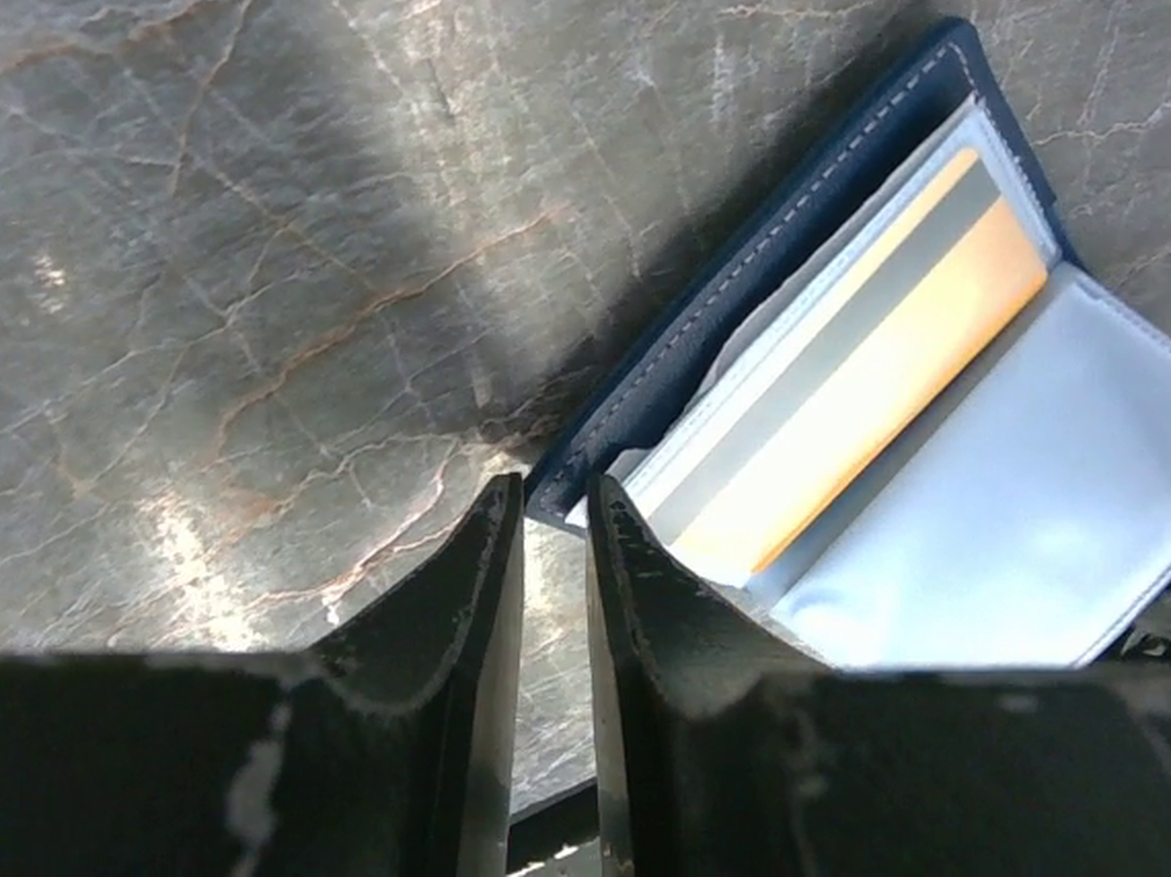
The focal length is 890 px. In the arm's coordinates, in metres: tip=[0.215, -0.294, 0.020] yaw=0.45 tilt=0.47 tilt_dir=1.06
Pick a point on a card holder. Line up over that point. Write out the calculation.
Card holder: at (646, 393)
Where the gripper would land: (524, 447)
Gap right in the picture ~ 0.021 m
Gap up in the picture ~ 0.010 m
Picture right, in the arm's axes = (cos(yaw), sin(yaw)) = (cos(0.45), sin(0.45)) = (0.900, 0.435)
Picture up, in the arm's axes = (-sin(yaw), cos(yaw)) = (-0.435, 0.900)
Move = gap right * picture right + gap up * picture up = 0.021 * (0.900, 0.435) + 0.010 * (-0.435, 0.900) = (0.015, 0.018) m
Goal = tip + move = (0.215, -0.294) + (0.015, 0.018) = (0.230, -0.276) m
Distance to move = sqrt(0.015**2 + 0.018**2) = 0.023 m
Lined up before the move (within 0.02 m)? 0.023 >= 0.02, so no
